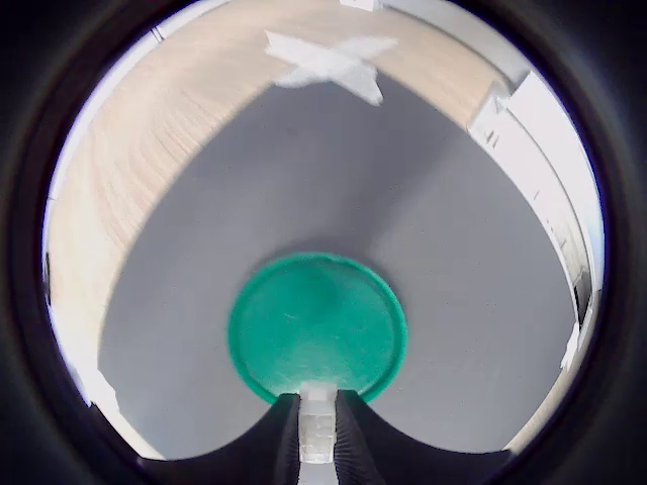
Input: Determine whether the surface at column 381, row 307 is positioned at a distance of less than 5.6 cm from the camera.
A) Yes B) No
Output: B
Input: How far does the surface at column 369, row 318 lie from the point of view of this shot?
A) 13 cm B) 25 cm
Output: A
Input: camera to the surface at column 265, row 410 distance pls
A) 7 cm B) 13 cm
Output: B
